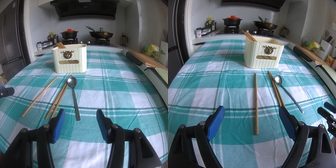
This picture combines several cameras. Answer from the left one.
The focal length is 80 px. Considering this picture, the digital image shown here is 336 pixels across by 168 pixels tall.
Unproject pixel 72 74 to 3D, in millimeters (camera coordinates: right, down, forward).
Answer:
(-52, -47, 376)

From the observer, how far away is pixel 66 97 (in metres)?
0.25

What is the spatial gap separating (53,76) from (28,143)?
348 mm

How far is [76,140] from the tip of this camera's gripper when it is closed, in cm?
7.7

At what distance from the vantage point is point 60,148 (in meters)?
0.12

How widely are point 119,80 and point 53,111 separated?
29.0cm

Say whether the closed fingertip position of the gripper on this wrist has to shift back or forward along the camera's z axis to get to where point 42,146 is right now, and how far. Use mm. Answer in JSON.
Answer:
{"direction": "back", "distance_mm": 84}

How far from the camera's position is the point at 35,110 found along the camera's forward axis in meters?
0.20

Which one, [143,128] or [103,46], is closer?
[143,128]

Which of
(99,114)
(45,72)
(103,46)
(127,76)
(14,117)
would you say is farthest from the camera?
(103,46)

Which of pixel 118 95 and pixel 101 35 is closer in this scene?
pixel 118 95

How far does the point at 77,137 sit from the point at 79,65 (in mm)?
296

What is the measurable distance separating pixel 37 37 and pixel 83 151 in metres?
1.20

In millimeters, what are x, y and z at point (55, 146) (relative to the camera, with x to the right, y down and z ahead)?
(-60, 132, 122)

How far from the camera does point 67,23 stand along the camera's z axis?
3.418 ft

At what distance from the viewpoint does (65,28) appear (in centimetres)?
109.2

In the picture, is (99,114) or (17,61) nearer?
(99,114)

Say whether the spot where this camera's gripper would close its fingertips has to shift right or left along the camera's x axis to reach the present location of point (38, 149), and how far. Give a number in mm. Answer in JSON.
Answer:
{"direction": "left", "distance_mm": 30}

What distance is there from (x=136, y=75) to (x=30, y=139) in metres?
0.48

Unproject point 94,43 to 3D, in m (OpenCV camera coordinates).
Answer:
(0.137, -0.538, 0.940)

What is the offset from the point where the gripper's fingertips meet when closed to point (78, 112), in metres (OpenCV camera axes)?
(-0.009, 0.031, 0.075)

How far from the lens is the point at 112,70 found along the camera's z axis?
0.40 meters

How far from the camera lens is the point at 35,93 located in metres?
0.27

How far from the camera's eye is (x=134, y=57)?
1.537 feet

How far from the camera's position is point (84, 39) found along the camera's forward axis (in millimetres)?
1190

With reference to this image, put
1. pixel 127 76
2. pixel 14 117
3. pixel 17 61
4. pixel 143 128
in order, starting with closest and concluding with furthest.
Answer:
pixel 143 128 → pixel 14 117 → pixel 127 76 → pixel 17 61

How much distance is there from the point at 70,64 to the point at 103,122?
0.32 metres
